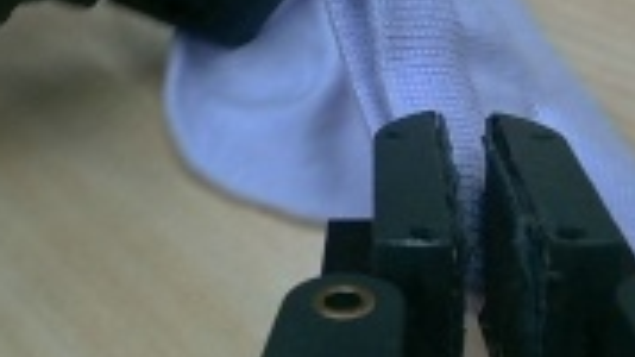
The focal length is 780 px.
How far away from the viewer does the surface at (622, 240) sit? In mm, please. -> Around 73 millimeters.
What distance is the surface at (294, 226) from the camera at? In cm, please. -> The camera is 17.6 centimeters from the surface at (294, 226).
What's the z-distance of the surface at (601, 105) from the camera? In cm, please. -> The camera is 17.4 centimeters from the surface at (601, 105).
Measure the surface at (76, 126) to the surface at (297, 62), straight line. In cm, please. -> Somewhere around 6.0 centimeters.
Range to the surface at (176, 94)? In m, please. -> 0.197 meters or so.
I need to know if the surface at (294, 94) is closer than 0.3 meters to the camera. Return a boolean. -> True
